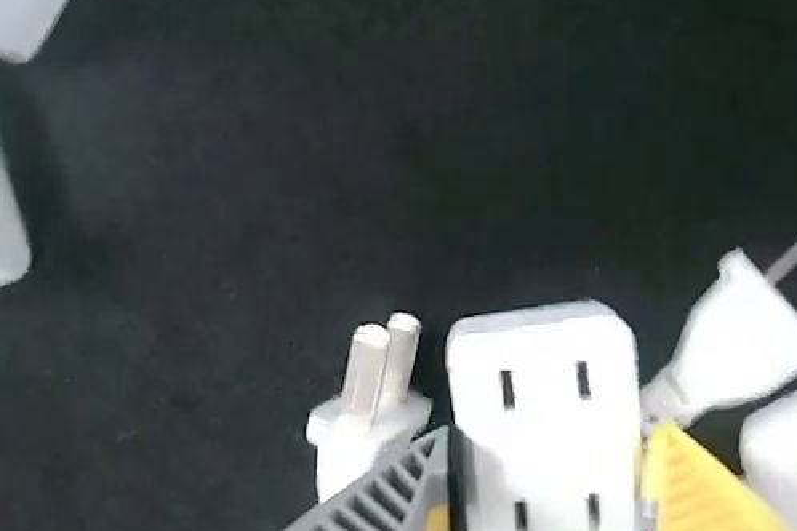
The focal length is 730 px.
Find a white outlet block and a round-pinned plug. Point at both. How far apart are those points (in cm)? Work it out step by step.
White outlet block: at (544, 387), depth: about 11.1 cm
Round-pinned plug: at (365, 395), depth: about 12.2 cm
Gap in the image plane: about 2.9 cm
Depth gap = 12.2 - 11.1 = 1.1 cm
Straight-line distance = sqrt(gap in the image plane^2 + depth gap^2) = sqrt(2.9^2 + 1.1^2) = 3.1 cm
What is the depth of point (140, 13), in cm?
13.4
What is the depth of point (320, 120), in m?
0.135
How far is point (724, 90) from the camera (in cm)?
13.4
